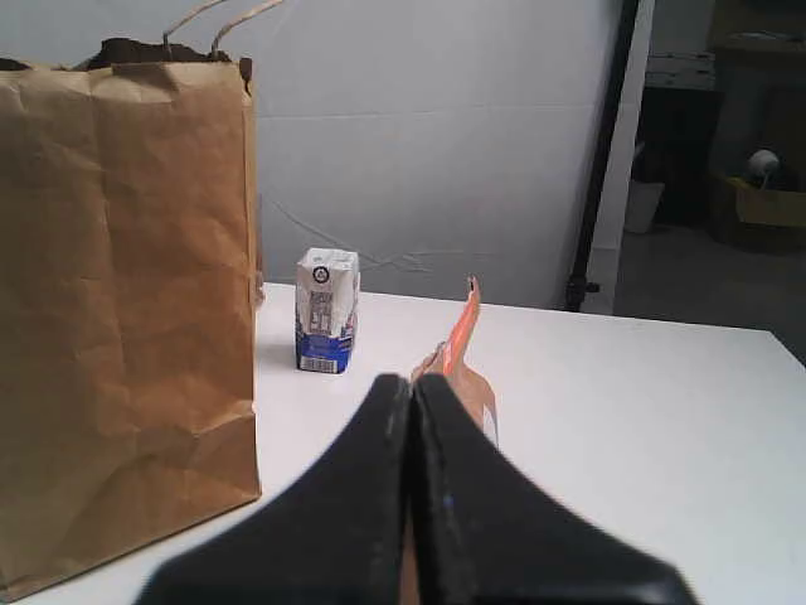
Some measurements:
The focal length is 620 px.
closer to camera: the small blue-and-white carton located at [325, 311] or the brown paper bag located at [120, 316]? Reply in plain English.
The brown paper bag, it seems.
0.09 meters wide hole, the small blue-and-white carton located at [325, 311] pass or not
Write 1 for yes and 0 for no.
1
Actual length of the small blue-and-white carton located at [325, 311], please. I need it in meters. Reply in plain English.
Best guess, 0.108 meters.
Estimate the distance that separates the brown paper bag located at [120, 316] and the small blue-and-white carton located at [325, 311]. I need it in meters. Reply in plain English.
Around 0.227 meters, point to point.
